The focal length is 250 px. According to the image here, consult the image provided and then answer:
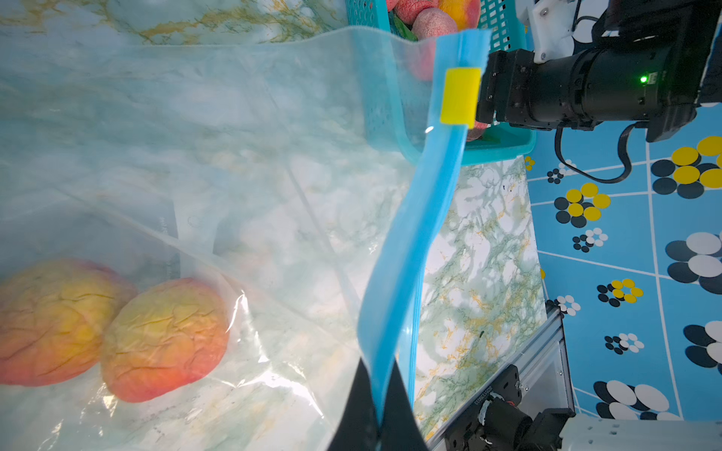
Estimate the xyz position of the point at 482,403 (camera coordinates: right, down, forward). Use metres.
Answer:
(0.186, 0.304, 0.428)

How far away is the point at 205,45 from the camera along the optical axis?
0.797 feet

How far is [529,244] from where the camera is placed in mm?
559

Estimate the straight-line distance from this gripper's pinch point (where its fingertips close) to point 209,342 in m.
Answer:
0.170

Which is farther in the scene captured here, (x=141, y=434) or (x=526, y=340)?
(x=526, y=340)

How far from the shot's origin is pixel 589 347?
589mm

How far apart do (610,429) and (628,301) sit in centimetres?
34.1

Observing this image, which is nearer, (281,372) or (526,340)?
(281,372)

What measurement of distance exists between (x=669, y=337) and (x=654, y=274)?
0.380 feet

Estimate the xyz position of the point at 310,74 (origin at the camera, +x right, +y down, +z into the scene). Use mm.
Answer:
(-74, -153, 299)

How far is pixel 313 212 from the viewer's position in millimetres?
294

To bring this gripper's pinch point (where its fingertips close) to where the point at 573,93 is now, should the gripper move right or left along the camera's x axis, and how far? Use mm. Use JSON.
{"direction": "right", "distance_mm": 166}

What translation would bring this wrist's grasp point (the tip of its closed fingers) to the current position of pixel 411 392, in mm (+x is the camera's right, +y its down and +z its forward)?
(51, 174, 240)

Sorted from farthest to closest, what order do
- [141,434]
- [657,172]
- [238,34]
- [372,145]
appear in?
1. [657,172]
2. [372,145]
3. [238,34]
4. [141,434]

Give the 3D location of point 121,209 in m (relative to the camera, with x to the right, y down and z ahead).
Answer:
(-0.206, -0.002, 0.206)

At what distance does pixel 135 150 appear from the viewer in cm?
21.3

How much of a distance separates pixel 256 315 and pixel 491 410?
0.407 meters

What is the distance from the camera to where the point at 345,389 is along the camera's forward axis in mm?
306

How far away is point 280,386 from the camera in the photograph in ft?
0.874

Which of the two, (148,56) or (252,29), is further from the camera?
(252,29)

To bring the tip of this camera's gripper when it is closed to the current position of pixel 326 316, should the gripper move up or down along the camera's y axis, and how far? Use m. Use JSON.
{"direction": "down", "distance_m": 0.065}

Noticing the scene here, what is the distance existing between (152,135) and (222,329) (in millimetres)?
167

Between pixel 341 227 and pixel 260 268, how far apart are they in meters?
0.100

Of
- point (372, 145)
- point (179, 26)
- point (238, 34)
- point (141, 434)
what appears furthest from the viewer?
point (372, 145)

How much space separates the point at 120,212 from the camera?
0.675 ft

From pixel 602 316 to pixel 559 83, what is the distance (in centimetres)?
57.7

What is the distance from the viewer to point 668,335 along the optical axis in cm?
47.9
